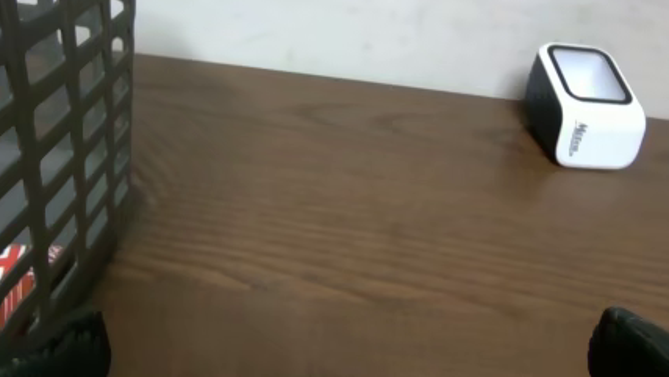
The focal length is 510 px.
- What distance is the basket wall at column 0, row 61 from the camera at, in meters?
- 0.161m
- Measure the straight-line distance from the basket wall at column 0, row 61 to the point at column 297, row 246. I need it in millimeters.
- 231mm
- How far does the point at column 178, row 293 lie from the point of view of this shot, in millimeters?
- 317mm
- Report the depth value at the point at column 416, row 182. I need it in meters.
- 0.445m
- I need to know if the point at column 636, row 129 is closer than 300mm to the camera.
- no
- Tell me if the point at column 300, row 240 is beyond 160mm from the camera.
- yes
